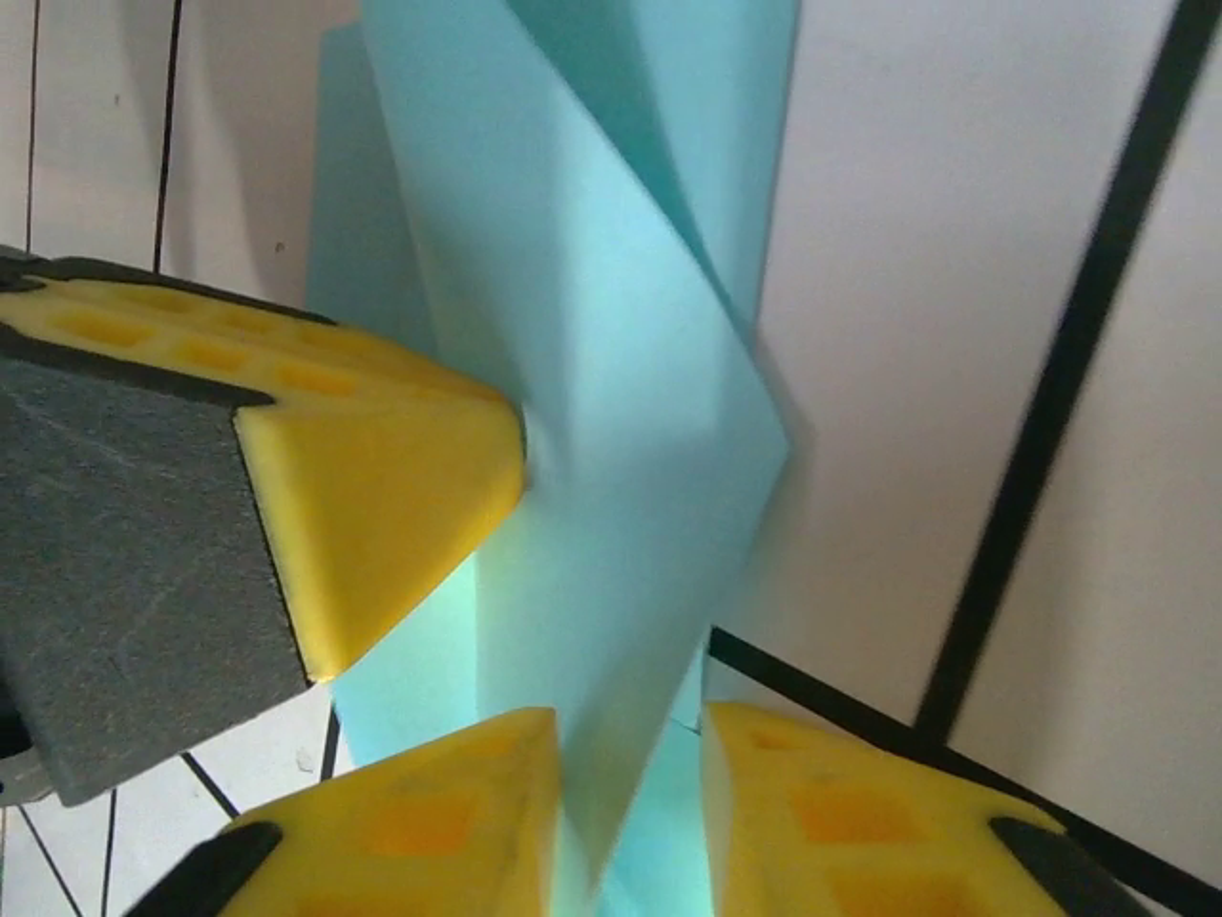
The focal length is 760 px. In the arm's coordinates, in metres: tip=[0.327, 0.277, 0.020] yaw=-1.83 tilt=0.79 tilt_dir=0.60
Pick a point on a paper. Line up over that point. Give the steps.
Paper: at (611, 383)
Where the gripper would land: (657, 730)
Offset right in the picture ≈ -0.004 m
Offset up in the picture ≈ 0.046 m
Picture right, in the arm's axes = (cos(yaw), sin(yaw)) = (cos(-1.83), sin(-1.83)) = (-0.256, -0.967)
Picture up, in the arm's axes = (-sin(yaw), cos(yaw)) = (0.967, -0.256)
Move = offset right × picture right + offset up × picture up = -0.004 × (-0.256, -0.967) + 0.046 × (0.967, -0.256) = (0.046, -0.008) m
Goal = tip + move = (0.327, 0.277) + (0.046, -0.008) = (0.373, 0.269) m
Distance to move = √(0.046² + (-0.008)²) = 0.047 m
Lined up to begin with (within 0.02 m)? 0.047 ≥ 0.02, so no
